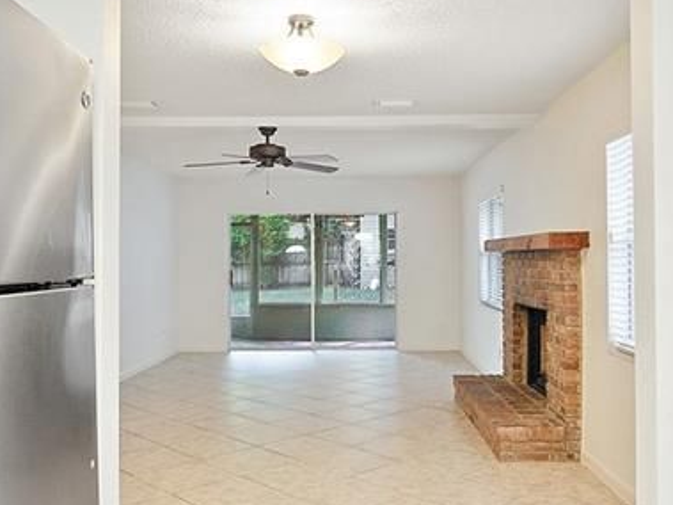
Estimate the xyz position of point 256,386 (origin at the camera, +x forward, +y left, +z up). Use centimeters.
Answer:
(714, 85, -145)

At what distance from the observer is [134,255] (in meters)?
7.76

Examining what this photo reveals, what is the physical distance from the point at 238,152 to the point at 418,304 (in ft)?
12.5

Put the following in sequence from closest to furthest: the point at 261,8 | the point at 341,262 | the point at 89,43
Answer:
the point at 89,43 → the point at 261,8 → the point at 341,262

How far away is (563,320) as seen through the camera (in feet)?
14.4

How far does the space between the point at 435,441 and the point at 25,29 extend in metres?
4.20

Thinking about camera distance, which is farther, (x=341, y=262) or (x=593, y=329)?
(x=341, y=262)

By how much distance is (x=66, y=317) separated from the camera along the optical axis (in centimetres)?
136

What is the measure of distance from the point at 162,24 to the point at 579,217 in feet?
8.92

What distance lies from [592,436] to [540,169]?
2.11m

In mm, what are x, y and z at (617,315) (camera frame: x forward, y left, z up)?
(3731, -1579, -360)

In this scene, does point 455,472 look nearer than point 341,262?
Yes

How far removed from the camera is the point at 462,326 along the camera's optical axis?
9459 mm

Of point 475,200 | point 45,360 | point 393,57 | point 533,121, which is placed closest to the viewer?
point 45,360

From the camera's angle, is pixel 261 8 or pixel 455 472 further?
pixel 455 472

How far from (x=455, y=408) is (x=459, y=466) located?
1724 mm

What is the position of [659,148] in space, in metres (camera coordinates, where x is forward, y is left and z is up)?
(1.58, -0.76, 0.24)

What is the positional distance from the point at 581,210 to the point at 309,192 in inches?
223

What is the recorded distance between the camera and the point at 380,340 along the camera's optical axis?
10.3m

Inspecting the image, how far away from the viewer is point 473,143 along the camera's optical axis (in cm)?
668

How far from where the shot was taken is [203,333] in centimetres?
970

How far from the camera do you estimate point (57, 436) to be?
130 centimetres

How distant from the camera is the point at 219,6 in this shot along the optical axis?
314 centimetres
